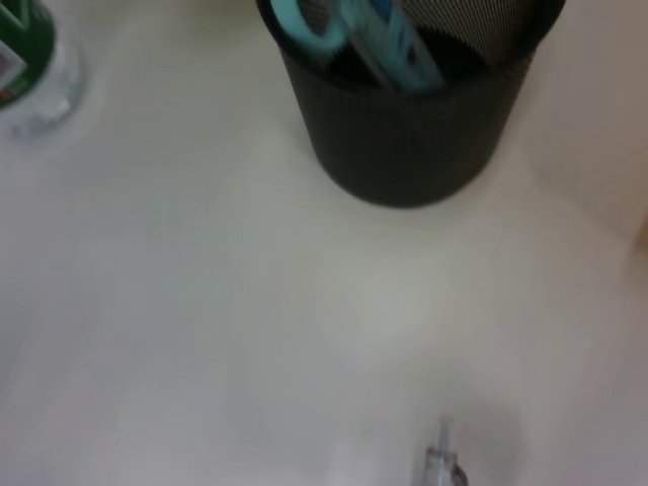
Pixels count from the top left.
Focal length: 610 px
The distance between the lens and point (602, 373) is 21.2 centimetres.
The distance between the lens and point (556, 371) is 21.4 centimetres.
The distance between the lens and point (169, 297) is 23.5 centimetres.
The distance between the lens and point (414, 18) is 24.0 centimetres.
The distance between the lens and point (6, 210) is 25.7 centimetres.
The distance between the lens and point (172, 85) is 26.3 centimetres.
